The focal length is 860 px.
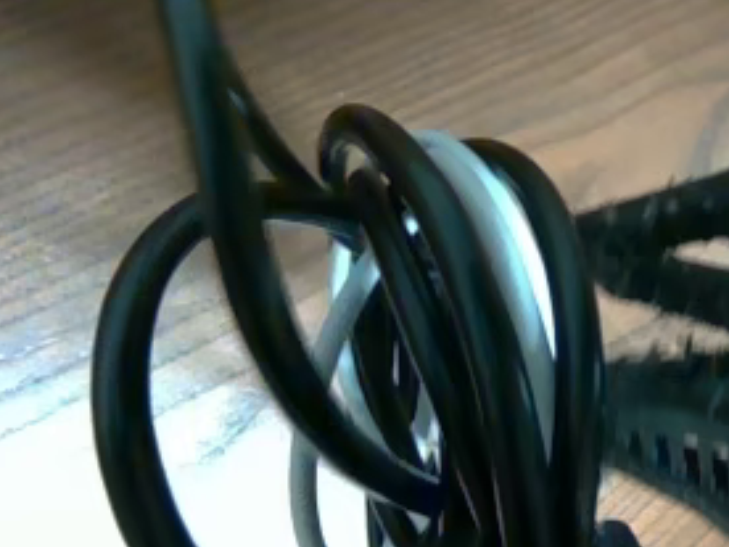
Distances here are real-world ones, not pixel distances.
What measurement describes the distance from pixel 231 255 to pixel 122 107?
5.09 inches

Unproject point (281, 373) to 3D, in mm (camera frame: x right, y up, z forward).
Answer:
(-11, -14, 122)

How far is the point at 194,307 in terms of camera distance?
0.808 feet

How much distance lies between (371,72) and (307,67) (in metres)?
0.02

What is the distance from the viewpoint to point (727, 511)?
5.10 inches

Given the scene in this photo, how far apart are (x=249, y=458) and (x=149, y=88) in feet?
0.34

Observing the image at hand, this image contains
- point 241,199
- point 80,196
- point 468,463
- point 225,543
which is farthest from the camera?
point 225,543

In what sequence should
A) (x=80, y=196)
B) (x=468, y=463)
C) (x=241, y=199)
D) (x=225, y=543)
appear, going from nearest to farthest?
(x=468, y=463), (x=241, y=199), (x=80, y=196), (x=225, y=543)

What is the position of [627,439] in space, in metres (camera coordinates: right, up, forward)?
(0.041, -0.026, 0.130)

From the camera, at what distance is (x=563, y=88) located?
0.29 m

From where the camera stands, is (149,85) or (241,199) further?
(149,85)

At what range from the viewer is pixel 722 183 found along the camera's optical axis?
5.32 inches

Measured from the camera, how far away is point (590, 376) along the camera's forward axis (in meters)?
0.09

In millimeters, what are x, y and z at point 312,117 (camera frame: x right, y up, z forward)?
(-13, 45, 255)

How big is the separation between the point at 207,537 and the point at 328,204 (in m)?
0.16

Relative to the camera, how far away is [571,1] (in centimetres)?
28.9

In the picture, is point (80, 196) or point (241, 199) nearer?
point (241, 199)

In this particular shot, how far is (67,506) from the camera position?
0.780 ft

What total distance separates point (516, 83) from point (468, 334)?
0.21 metres

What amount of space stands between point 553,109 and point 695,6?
8.1cm

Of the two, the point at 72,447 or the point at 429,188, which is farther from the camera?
the point at 72,447

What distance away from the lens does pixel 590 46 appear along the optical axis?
0.962ft

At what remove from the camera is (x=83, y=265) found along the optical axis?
235 mm
